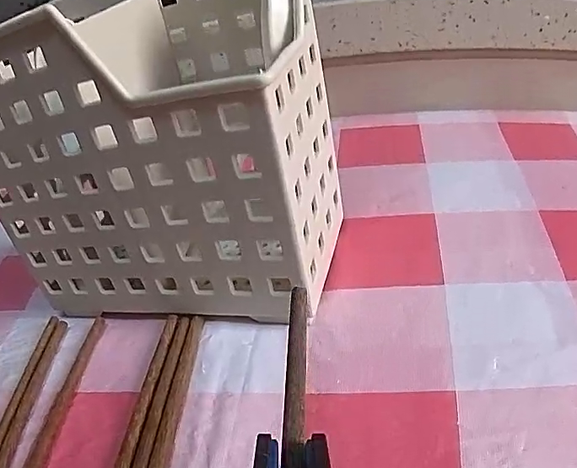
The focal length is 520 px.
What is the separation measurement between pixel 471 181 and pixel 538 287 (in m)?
0.095

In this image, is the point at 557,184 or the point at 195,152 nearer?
the point at 195,152

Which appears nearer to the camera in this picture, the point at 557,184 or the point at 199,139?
the point at 199,139

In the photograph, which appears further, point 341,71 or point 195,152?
point 341,71

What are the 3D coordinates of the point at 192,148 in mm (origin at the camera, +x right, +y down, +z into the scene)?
(-32, -30, 175)

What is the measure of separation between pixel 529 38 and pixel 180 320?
0.290 m

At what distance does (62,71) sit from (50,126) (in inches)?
1.01

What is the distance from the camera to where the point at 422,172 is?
30.7cm

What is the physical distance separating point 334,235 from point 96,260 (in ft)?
0.363

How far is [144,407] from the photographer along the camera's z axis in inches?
7.48

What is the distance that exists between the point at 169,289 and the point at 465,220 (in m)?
0.152

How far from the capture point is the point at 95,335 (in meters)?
0.236

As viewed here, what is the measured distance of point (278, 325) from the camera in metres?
0.221

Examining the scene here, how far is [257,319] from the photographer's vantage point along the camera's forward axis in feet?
0.723

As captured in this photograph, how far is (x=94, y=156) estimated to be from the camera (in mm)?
187

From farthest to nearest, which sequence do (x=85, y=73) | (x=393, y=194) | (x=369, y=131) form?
(x=369, y=131), (x=393, y=194), (x=85, y=73)

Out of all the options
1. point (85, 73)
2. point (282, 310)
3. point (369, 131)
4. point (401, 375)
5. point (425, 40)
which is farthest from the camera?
point (369, 131)

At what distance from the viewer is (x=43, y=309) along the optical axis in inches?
10.54

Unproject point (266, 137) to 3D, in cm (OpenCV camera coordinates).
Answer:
(-0.7, -3.1, 16.6)

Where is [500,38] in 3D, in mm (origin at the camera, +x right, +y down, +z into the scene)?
(142, -139, 320)

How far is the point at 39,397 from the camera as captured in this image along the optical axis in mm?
212

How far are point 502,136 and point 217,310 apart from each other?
0.232 m

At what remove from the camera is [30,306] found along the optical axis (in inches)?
10.77
